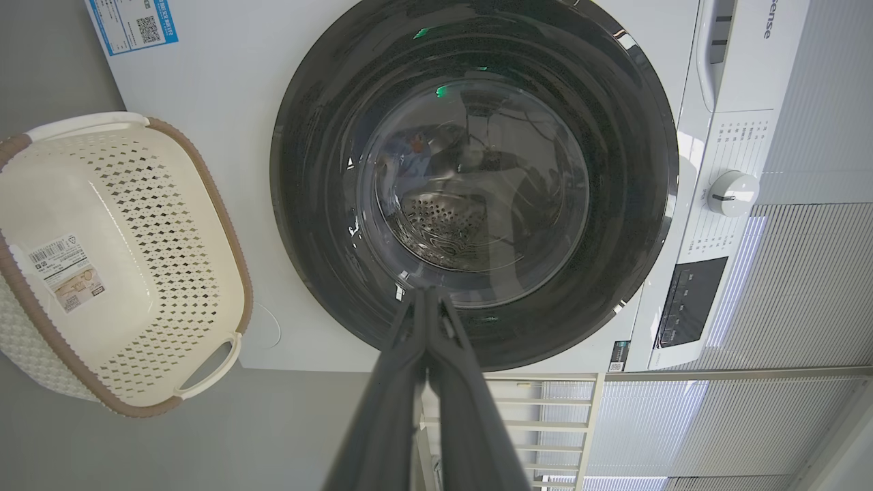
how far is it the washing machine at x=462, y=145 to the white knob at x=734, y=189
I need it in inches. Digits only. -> 12.4
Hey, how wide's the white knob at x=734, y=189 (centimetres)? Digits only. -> 5.1
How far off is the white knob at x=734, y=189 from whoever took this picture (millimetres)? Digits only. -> 360
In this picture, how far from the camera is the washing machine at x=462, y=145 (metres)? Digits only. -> 0.404
